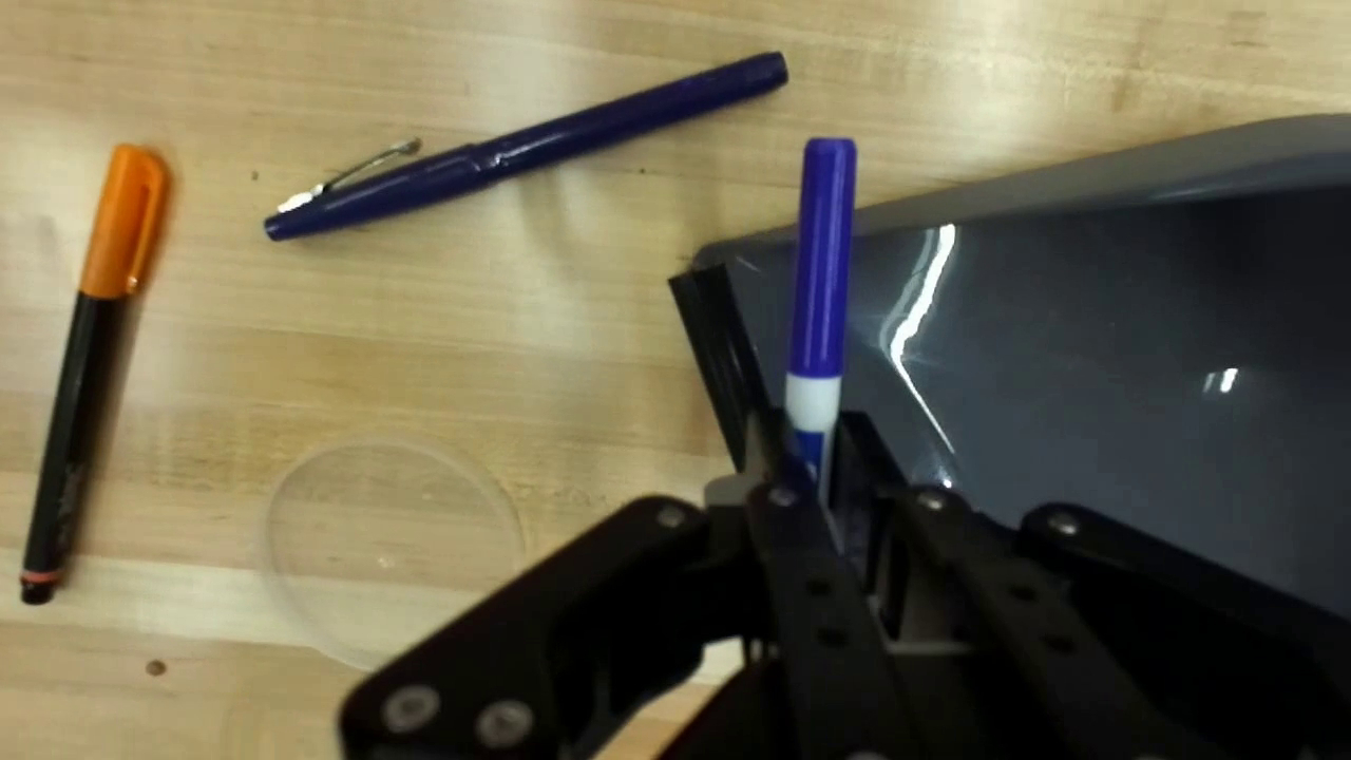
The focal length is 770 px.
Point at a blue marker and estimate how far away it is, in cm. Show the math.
Position in the image: (823, 265)
Edge pixels: (792, 316), (845, 320)
Size in pixels = sqrt((845 - 792)**2 + (320 - 316)**2) = 53 px
Real size ~ 1.1 cm
Distance = focal length * real size / size in pixels = 770 * 1.1 / 53 = 16.0 cm
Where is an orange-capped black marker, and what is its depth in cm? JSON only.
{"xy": [79, 392], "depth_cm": 21.5}
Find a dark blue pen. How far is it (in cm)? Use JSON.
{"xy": [591, 131], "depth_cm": 19.7}
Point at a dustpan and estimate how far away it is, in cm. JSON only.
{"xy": [1055, 338], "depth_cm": 21.3}
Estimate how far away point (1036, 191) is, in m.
0.191
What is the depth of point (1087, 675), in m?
0.081
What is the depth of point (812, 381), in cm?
15.9
